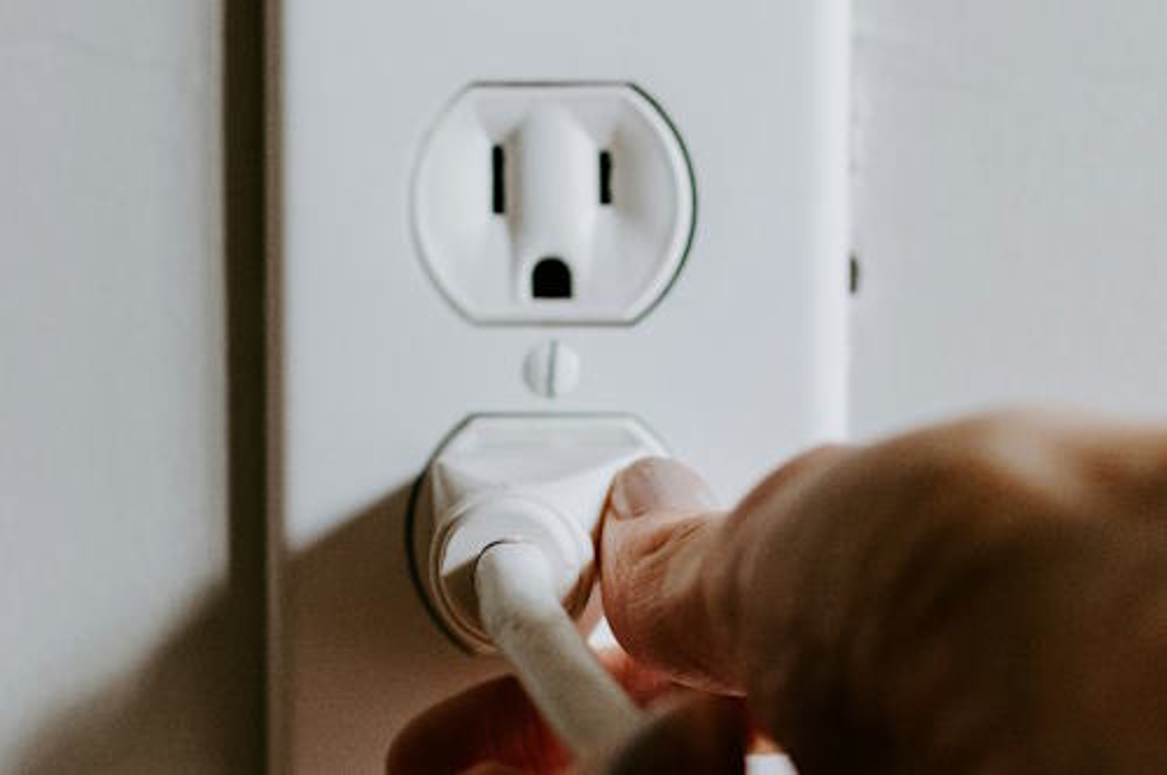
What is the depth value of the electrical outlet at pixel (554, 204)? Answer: 265mm
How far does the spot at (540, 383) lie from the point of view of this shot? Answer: 266mm
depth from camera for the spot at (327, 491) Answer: 267mm
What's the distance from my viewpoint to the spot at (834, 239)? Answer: 271mm
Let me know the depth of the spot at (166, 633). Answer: 276mm
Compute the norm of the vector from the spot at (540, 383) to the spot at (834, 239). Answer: 41mm
